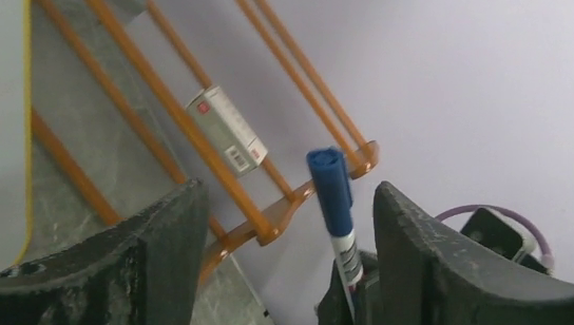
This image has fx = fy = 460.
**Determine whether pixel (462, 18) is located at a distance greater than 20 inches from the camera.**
yes

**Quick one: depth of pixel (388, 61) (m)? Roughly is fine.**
0.70 meters

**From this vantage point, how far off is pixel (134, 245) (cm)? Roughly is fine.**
9 centimeters

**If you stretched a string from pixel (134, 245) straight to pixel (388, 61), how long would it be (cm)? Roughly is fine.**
66 centimeters

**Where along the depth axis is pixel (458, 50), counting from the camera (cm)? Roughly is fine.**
67 centimeters

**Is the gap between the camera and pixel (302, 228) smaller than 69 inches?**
yes

